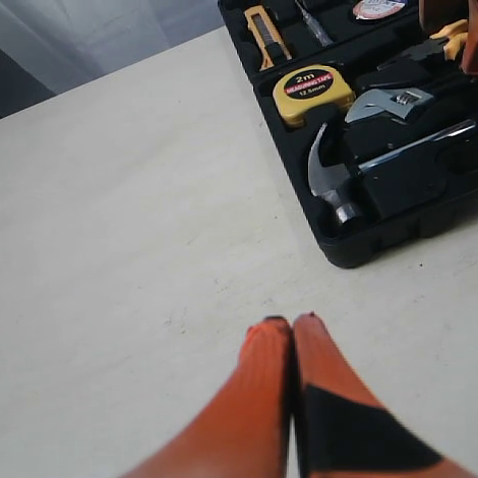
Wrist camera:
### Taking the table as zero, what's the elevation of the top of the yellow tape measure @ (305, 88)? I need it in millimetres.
It reaches 38 mm.

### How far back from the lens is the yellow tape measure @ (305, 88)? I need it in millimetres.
About 398 mm from the camera.

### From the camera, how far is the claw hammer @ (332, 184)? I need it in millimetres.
It's roughly 318 mm from the lens.

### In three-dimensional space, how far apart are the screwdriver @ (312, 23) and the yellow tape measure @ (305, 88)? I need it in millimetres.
128 mm or so.

